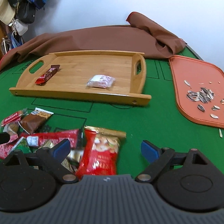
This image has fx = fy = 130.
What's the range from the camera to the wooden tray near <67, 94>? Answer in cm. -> Maybe 26 centimeters.
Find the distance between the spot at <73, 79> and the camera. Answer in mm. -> Depth: 321 millimeters.
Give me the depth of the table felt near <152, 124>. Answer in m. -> I'd say 0.23 meters.
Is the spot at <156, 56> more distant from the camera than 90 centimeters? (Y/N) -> N
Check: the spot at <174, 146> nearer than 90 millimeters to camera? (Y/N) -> N
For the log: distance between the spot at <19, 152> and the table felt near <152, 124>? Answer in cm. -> Best guess: 21 centimeters.
